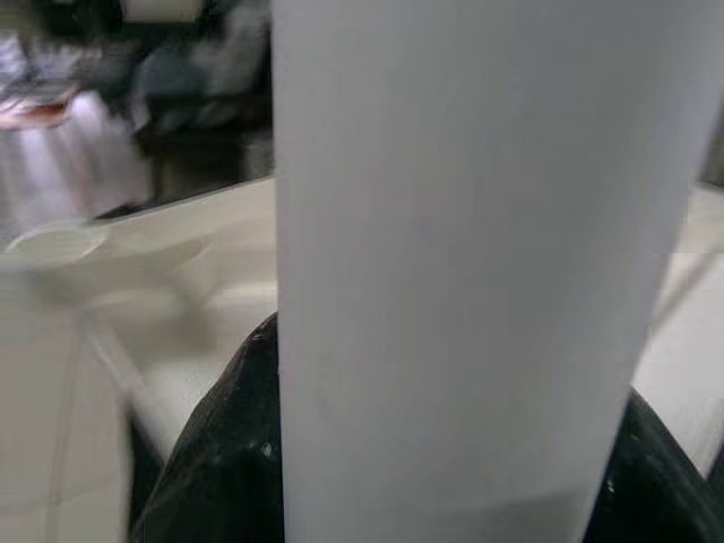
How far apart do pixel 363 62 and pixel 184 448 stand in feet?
0.17

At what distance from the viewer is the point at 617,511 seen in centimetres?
6.0

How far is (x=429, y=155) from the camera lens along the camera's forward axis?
0.155 feet

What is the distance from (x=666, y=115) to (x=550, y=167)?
1.4cm

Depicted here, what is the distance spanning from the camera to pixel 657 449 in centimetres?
5.9

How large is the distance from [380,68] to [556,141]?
19 mm

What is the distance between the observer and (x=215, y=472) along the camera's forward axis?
56mm

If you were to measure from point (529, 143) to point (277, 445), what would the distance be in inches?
1.86

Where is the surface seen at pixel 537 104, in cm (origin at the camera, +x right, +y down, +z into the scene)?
(1.7, -1.6, 4.5)

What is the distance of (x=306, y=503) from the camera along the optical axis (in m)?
0.06

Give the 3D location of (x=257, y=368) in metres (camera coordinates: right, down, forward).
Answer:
(-0.015, 0.015, 0.065)

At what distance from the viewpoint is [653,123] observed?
0.156ft

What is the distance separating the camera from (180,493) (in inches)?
2.19

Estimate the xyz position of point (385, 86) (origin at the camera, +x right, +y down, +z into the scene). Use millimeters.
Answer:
(2, -18, 47)

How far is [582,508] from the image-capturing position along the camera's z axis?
6.1cm

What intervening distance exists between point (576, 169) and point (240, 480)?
5.4 centimetres

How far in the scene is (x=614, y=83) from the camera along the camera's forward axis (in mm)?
45
